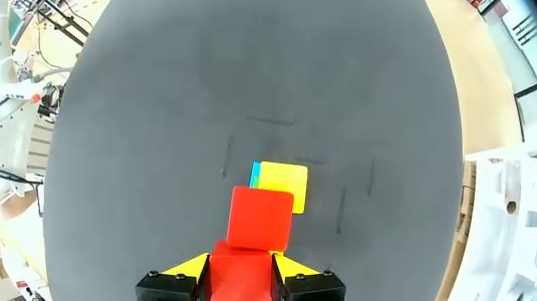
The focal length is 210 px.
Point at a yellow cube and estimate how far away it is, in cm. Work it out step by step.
Position in the image: (280, 177)
Edges: (257, 185), (305, 190)
Span in the image = sqrt((305 - 257)^2 + (190 - 185)^2) = 48 px
True span: about 3.1 cm
Distance from the camera = focal length * true span / span in the image = 210 * 3.1 / 48 = 13.6 cm
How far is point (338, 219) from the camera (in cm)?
21.1
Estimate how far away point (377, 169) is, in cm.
20.8
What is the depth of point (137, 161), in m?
0.234
